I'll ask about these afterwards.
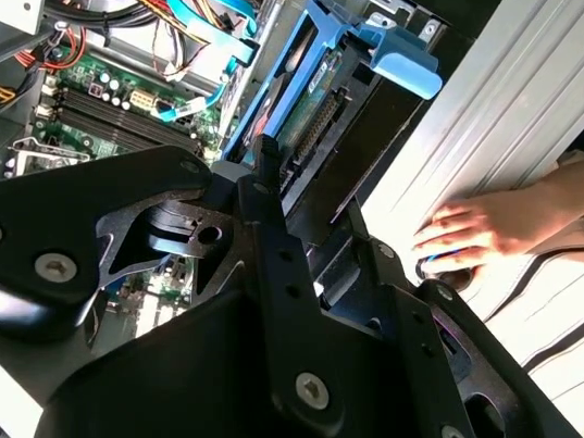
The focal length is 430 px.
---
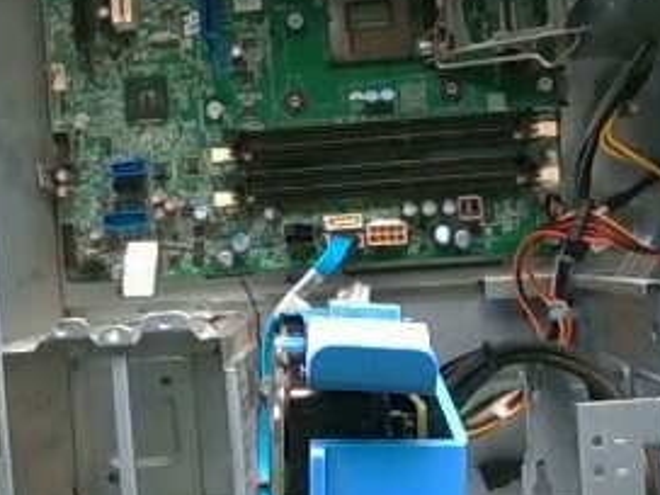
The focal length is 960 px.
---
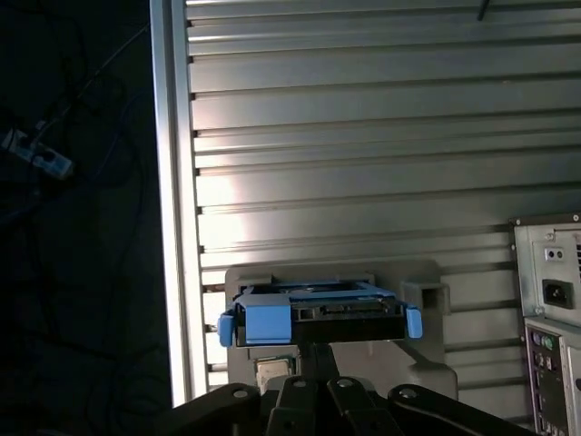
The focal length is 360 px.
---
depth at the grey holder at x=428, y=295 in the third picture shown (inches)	14
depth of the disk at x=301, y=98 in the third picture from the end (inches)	6
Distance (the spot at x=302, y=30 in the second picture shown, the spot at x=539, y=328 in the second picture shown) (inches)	7
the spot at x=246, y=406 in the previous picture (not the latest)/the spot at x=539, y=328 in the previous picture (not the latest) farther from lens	spot at x=539, y=328 in the previous picture (not the latest)
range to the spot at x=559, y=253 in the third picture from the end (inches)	22
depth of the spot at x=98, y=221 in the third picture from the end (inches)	3
